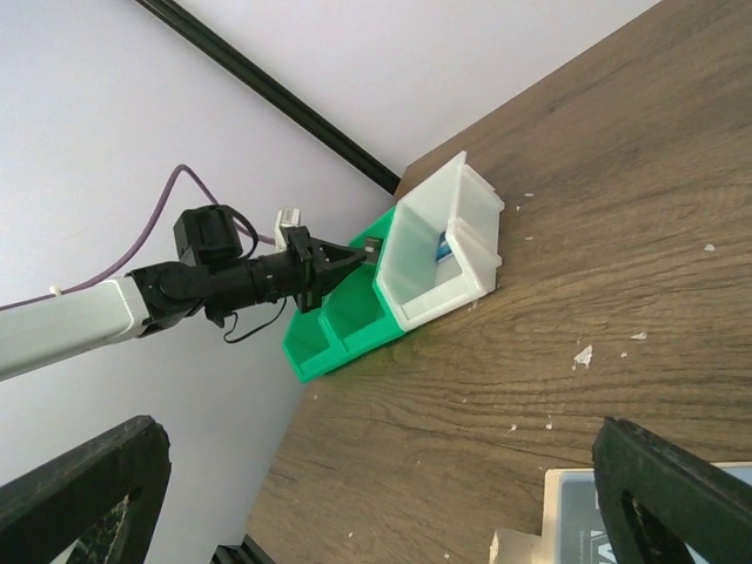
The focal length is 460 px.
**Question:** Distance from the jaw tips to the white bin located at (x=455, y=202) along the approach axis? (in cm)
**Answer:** 40.0 cm

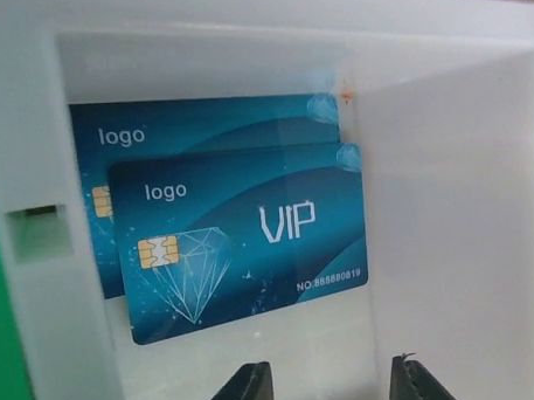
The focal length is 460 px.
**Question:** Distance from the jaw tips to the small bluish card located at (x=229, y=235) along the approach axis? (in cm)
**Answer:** 5.8 cm

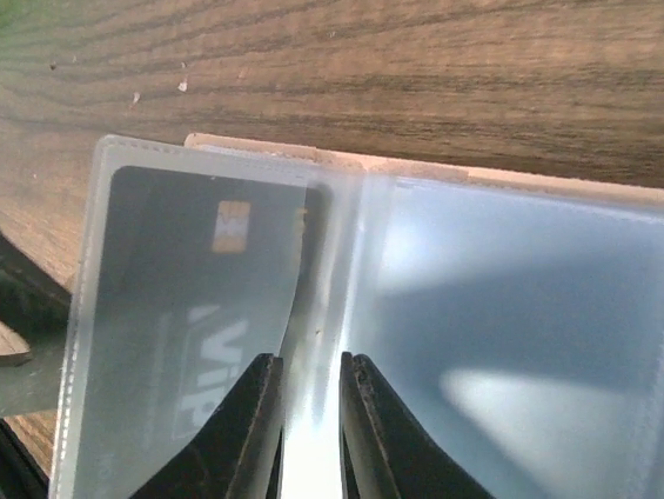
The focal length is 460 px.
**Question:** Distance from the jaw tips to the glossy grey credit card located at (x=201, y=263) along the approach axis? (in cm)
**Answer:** 0.8 cm

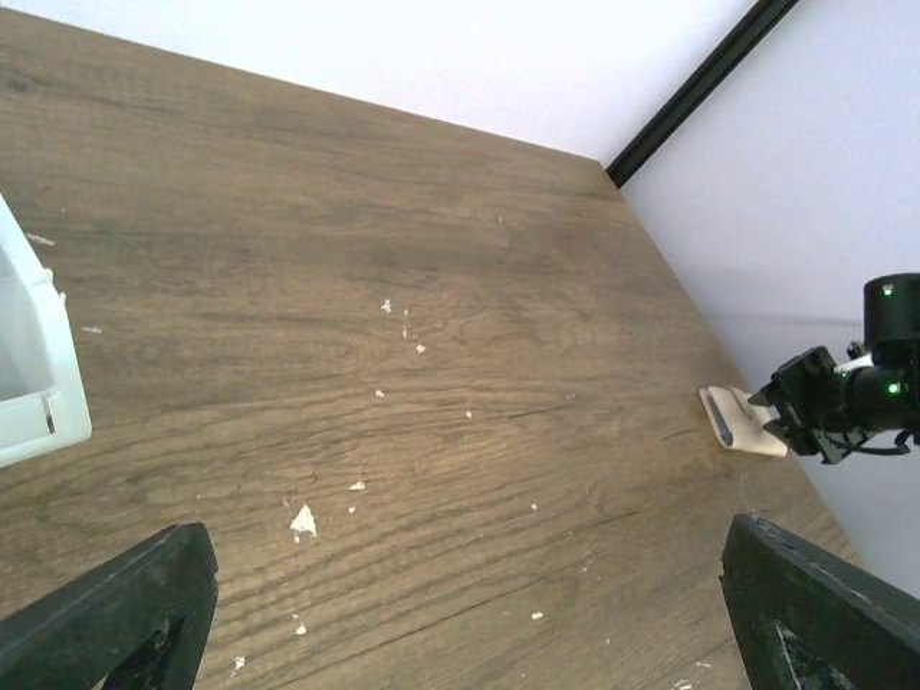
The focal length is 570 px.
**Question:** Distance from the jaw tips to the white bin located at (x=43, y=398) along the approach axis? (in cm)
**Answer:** 14.6 cm

